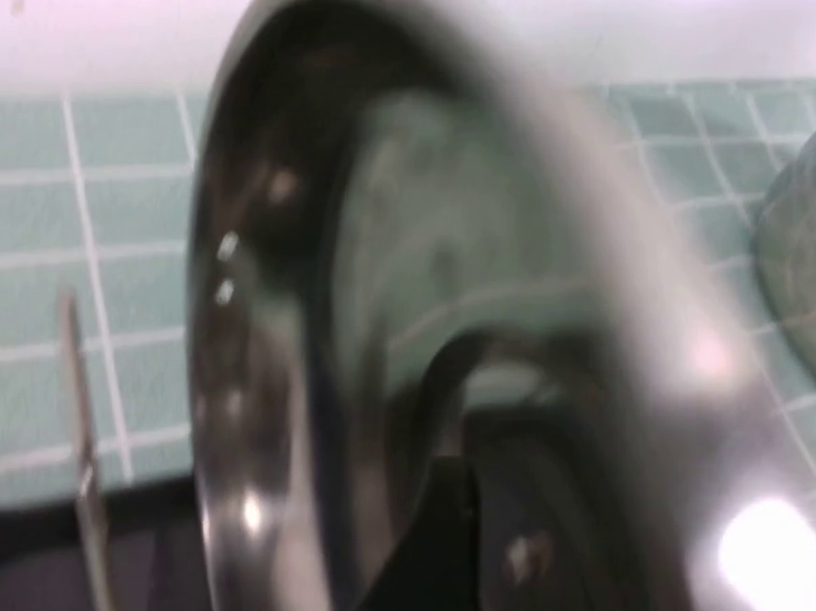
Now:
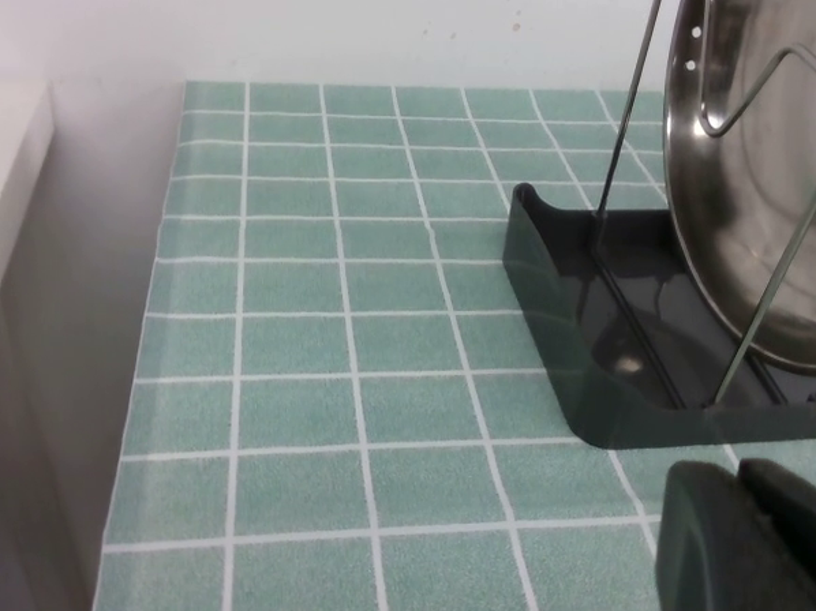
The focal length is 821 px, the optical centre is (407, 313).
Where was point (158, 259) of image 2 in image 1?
out of view
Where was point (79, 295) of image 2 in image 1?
out of view
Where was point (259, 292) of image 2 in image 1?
out of view
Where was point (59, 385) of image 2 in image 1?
out of view
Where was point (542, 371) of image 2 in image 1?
out of view
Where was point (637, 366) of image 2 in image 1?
out of view
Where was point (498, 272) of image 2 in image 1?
out of view
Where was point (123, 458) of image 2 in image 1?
out of view
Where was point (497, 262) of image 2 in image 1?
out of view
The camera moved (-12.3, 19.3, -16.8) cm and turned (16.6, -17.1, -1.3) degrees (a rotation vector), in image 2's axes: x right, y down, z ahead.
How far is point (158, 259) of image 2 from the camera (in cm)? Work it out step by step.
Same point in image 1: out of view, so can't triangulate
Depth by eye ≈ 43.2 cm
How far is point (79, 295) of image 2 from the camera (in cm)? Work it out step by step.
Same point in image 1: out of view, so can't triangulate
Depth by eye ≈ 70.7 cm
